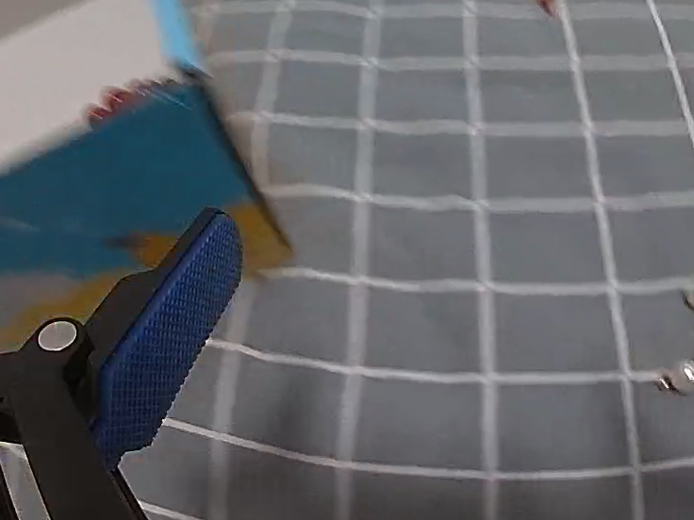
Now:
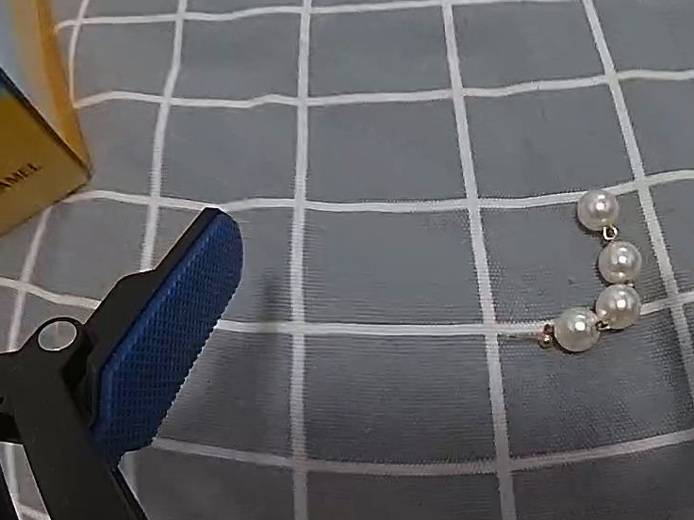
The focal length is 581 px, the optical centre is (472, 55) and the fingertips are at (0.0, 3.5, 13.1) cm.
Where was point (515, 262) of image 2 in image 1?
[642, 329]
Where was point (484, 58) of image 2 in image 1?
[617, 176]
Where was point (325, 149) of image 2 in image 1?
[502, 244]
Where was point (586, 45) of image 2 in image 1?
[691, 165]
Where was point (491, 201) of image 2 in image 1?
[625, 285]
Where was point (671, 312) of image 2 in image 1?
out of view
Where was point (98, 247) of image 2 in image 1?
[305, 315]
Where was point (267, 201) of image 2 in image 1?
[456, 282]
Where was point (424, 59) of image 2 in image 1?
[571, 174]
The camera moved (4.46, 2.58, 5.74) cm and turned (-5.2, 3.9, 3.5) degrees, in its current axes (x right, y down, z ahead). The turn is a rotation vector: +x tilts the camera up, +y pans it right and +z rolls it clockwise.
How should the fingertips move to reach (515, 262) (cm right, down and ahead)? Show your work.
Match in image 1: (642, 329)
Lens distortion: too large to triangulate
Depth ≈ 14.9 cm
Right of the camera ≈ 1.1 cm
Down from the camera ≈ 5.6 cm
Offset = (right, down, depth) - fingertips = (1.1, 5.6, 14.9) - (0.0, 3.5, 13.1) = (1.1, 2.1, 1.8) cm
Between the fingers? no
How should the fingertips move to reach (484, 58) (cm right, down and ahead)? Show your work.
Match in image 1: (617, 176)
Lens distortion: too large to triangulate
Depth ≈ 19.0 cm
Right of the camera = (x - centre x) · depth / focal length = (484 - 472) · 19.0 / 581 = 0.4 cm
Down from the camera = (y - centre y) · depth / focal length = (58 - 55) · 19.0 / 581 = 0.1 cm
Offset = (right, down, depth) - fingertips = (0.4, 0.1, 19.0) - (0.0, 3.5, 13.1) = (0.4, -3.4, 5.9) cm
Between the fingers? no
